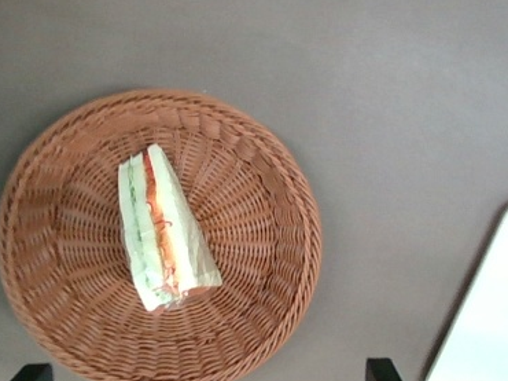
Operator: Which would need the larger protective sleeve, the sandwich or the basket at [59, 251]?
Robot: The basket.
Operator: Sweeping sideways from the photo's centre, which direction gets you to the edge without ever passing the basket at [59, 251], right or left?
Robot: Right.
